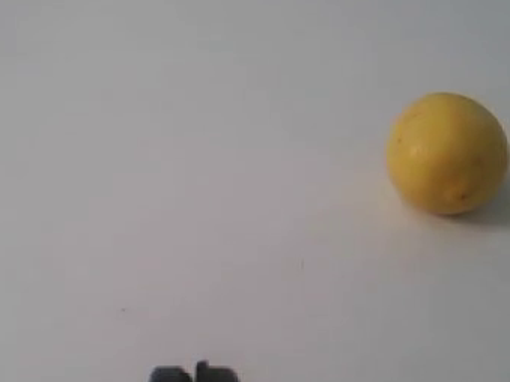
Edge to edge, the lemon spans 6 centimeters.
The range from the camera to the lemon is 34 centimeters.
